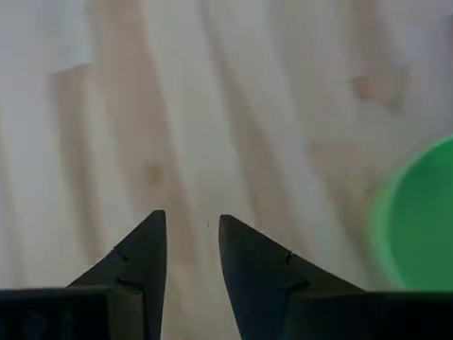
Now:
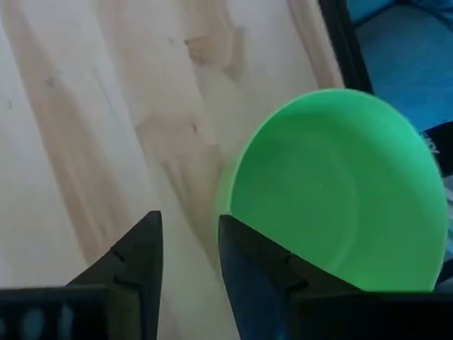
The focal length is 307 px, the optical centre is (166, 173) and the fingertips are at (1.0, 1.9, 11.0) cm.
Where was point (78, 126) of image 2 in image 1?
[262, 147]
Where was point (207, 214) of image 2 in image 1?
[360, 223]
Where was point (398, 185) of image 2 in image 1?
out of view
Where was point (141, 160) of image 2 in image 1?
[307, 175]
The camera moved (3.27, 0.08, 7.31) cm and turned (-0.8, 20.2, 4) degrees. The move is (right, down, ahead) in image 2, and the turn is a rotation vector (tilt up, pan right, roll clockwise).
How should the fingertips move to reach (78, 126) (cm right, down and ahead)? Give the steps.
In image 1: (262, 147)
Lens distortion: small
Corrected for the turn = (262, 147) rotated by (0.8, -20.2, -4) degrees = (149, 141)
Parallax in x = 149 - 78 = 71 px
Pixels from centre = 149 - 166 = -17 px
Depth = (focal length * move right - pixels from centre * move ahead) / parallax = (307 * 3.27 - (-17) * 7.31) / 71 = (1003.89 - (-124.27)) / 71 = 1128.16 / 71 = 15.9 cm
Right of the camera = (x - centre x) * depth / focal length = (78 - 166) * 15.9 / 307 = -4.6 cm
Down from the camera = (y - centre y) * depth / focal length = (126 - 173) * 15.9 / 307 = -2.4 cm
From the fingertips = (right, down, depth) - fingertips = (-4.6, -2.4, 15.9) - (1.0, 1.9, 11.0) = (-5.6, -4.3, 4.9) cm
Between the fingers? no
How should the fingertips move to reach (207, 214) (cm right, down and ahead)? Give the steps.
In image 1: (360, 223)
Lens distortion: small
Corrected for the turn = (360, 223) rotated by (0.8, -20.2, -4) degrees = (234, 204)
Parallax in x = 234 - 207 = 27 px
Pixels from centre = 234 - 166 = 68 px
Depth = (focal length * move right - pixels from centre * move ahead) / parallax = (307 * 3.27 - 68 * 7.31) / 27 = (1003.89 - 497.08) / 27 = 506.81 / 27 = 18.8 cm
Right of the camera = (x - centre x) * depth / focal length = (207 - 166) * 18.8 / 307 = 2.5 cm
Down from the camera = (y - centre y) * depth / focal length = (214 - 173) * 18.8 / 307 = 2.5 cm
From the fingertips = (right, down, depth) - fingertips = (2.5, 2.5, 18.8) - (1.0, 1.9, 11.0) = (1.5, 0.6, 7.8) cm
Between the fingers? no
